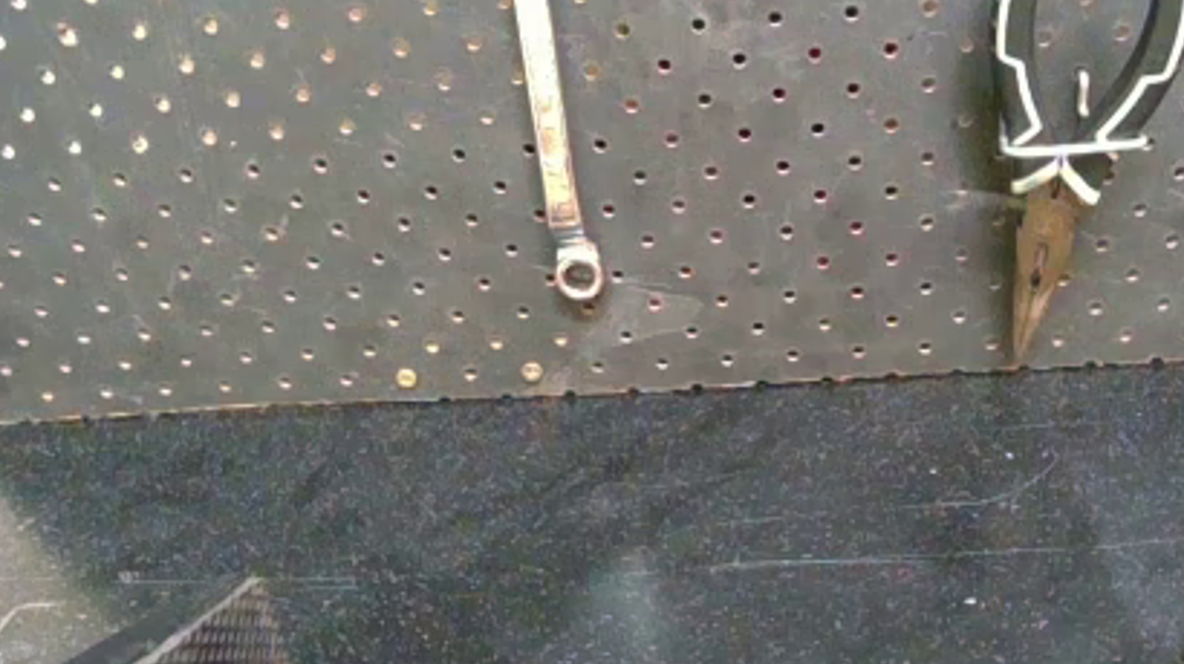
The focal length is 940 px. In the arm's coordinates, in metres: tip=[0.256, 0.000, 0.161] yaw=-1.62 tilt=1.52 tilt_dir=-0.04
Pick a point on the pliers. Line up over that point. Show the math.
Pliers: at (1058, 145)
Going straight down, the gripper lands: below the image
Offset right in the image ≈ 0.097 m
Offset up in the image ≈ 0.228 m
Image right, in the arm's axes = (cos(yaw), sin(yaw)) = (cos(-1.62), sin(-1.62)) = (-0.049, -0.999)
Image up, in the arm's axes = (-sin(yaw), cos(yaw)) = (0.999, -0.049)
Move = offset right * image right + offset up * image up = 0.097 * (-0.049, -0.999) + 0.228 * (0.999, -0.049) = (0.223, -0.108) m
New position = tip + move = (0.256, 0.000) + (0.223, -0.108) = (0.479, -0.108) m
Length of the move = sqrt(0.223^2 + (-0.108)^2) = 0.248 m
Lined up already (within 0.02 m)? 0.248 >= 0.02, so no
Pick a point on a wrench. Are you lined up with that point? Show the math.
Wrench: at (576, 261)
Going straight down, the gripper lands: below the image
Offset right in the image ≈ -0.072 m
Offset up in the image ≈ 0.243 m
Image right, in the arm's axes = (cos(yaw), sin(yaw)) = (cos(-1.62), sin(-1.62)) = (-0.049, -0.999)
Image up, in the arm's axes = (-sin(yaw), cos(yaw)) = (0.999, -0.049)
Move = offset right * image right + offset up * image up = -0.072 * (-0.049, -0.999) + 0.243 * (0.999, -0.049) = (0.246, 0.060) m
New position = tip + move = (0.256, 0.000) + (0.246, 0.060) = (0.502, 0.060) m
Length of the move = sqrt(0.246^2 + 0.060^2) = 0.253 m
Lined up (within 0.02 m)? 0.253 >= 0.02, so no
